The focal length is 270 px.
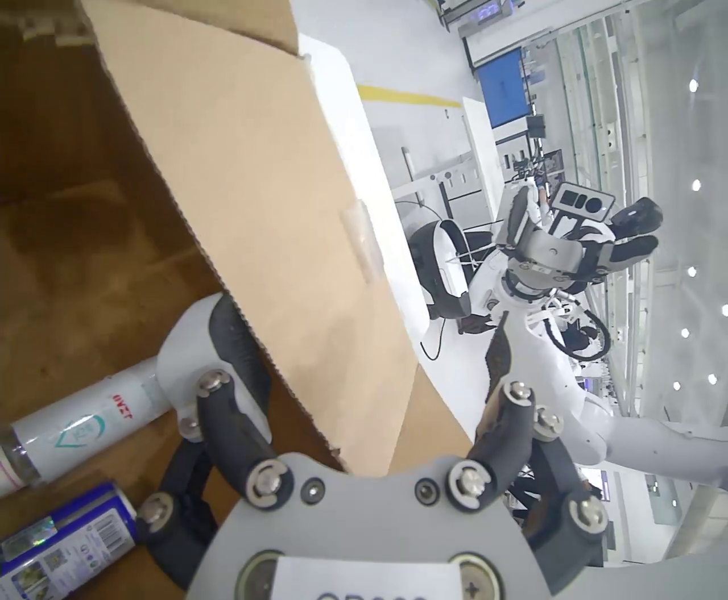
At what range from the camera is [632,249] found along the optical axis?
0.235m

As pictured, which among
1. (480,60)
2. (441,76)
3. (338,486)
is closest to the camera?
(338,486)

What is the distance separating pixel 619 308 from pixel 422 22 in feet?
19.755

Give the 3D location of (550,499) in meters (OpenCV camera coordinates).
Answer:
(0.047, 0.053, 0.068)

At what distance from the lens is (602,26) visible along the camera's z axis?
397.0 centimetres

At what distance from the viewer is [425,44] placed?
3.049m

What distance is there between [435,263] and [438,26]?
13.557 feet

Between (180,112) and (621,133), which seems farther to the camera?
(621,133)

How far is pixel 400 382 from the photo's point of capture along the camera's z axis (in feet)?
0.640

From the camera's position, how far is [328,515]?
53mm

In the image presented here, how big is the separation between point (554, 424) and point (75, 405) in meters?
0.226

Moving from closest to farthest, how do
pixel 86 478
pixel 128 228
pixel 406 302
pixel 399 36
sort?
pixel 86 478 → pixel 128 228 → pixel 406 302 → pixel 399 36

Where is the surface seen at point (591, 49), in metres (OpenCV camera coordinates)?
(3.863, -4.424, 4.227)

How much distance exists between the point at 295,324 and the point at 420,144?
2.870 meters

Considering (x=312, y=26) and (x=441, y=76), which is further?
(x=441, y=76)

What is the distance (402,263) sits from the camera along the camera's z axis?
23.61 inches

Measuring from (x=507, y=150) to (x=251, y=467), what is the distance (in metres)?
3.063

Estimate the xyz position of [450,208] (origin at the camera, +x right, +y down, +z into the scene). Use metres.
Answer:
(0.879, -1.020, 2.996)

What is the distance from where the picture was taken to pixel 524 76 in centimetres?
477.1

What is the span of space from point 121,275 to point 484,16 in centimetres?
636.0

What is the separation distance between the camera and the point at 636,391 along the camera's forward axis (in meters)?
5.334

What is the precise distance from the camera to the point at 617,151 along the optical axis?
16.092ft

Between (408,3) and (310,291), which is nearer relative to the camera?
(310,291)
